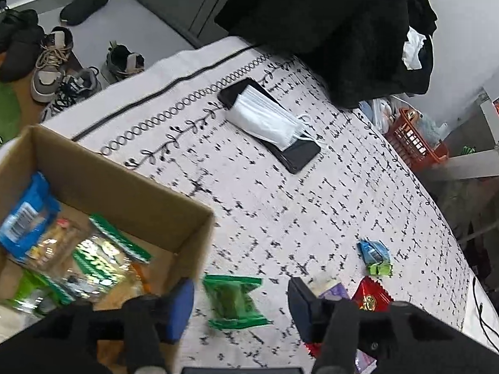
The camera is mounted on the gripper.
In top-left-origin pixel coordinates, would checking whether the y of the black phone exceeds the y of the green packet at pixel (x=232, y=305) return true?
no
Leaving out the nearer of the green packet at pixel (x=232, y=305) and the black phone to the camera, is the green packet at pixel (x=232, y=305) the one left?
no
